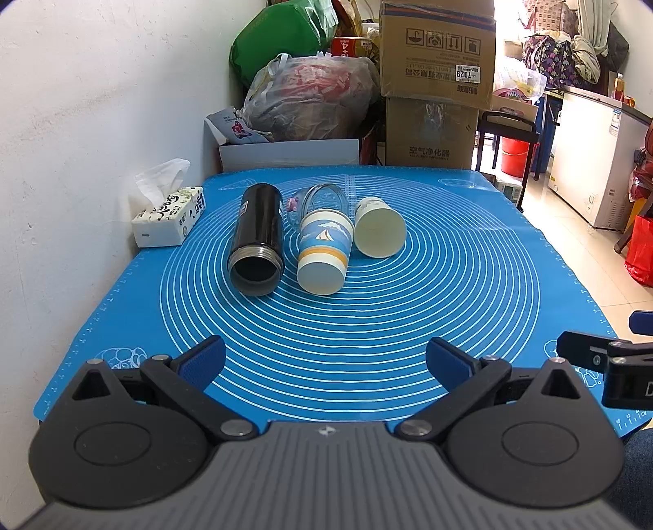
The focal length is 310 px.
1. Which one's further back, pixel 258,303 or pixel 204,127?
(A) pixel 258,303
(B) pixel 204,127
B
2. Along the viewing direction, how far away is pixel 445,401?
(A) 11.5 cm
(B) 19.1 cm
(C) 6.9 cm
C
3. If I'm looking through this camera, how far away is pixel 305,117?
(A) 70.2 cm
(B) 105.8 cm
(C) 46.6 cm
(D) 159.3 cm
A
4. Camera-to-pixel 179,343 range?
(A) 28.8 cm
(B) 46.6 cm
A
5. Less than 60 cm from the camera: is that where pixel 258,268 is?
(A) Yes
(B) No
A
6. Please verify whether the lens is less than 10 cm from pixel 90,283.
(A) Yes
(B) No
B
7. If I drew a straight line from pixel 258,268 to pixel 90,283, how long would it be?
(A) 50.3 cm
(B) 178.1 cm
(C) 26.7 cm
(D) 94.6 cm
C
